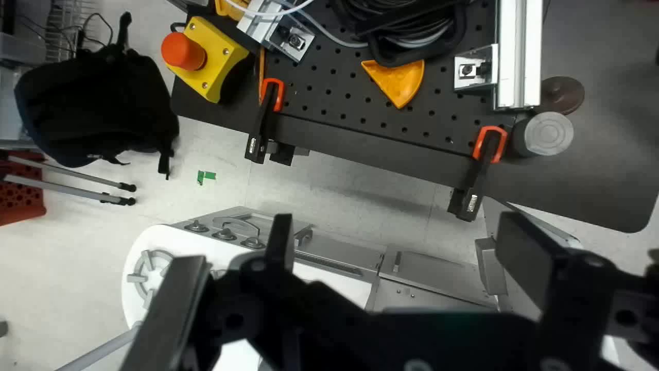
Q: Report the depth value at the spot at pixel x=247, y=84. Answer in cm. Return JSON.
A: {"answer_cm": 56.9}
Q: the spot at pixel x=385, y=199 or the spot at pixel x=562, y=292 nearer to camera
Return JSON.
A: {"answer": "spot at pixel x=562, y=292"}
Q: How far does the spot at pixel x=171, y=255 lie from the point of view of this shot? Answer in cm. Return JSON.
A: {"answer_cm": 87.3}
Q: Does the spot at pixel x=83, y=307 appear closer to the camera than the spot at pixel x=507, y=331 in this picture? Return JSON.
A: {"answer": false}
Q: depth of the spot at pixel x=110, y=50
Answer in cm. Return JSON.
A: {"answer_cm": 114.6}
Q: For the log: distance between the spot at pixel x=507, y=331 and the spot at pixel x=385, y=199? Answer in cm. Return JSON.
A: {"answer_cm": 112.2}
